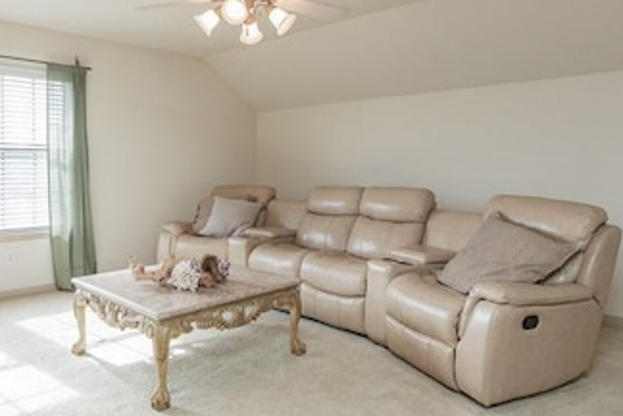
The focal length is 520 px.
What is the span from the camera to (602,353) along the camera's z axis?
368cm

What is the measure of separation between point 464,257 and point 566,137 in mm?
1748

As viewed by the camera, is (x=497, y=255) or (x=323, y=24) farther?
(x=323, y=24)

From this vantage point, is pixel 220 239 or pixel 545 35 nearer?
pixel 545 35

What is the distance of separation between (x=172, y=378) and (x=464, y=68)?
3508 millimetres

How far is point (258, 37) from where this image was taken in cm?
311

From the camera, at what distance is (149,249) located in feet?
18.2

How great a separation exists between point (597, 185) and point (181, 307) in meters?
3.40

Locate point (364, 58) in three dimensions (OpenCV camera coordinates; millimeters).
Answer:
(493, -1455, 4944)

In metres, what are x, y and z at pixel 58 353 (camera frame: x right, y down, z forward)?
(-1.65, 0.93, 3.29)

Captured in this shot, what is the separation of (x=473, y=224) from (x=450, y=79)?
156cm

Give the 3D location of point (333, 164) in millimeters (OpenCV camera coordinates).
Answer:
(231, -521, 5982)

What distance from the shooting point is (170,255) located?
4.99m

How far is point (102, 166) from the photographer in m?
5.08

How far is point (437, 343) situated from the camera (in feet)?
9.88

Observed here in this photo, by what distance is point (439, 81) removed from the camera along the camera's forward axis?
16.2 ft

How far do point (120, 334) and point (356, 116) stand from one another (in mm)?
3392

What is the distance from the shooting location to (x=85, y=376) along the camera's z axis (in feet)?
9.72

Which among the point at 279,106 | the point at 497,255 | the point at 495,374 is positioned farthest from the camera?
the point at 279,106

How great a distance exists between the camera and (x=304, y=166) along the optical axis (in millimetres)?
6269

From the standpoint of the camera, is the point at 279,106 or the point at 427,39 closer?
the point at 427,39

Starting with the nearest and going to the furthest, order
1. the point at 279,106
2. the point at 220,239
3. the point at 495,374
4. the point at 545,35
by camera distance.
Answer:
the point at 495,374 → the point at 545,35 → the point at 220,239 → the point at 279,106

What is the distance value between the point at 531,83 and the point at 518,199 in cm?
146
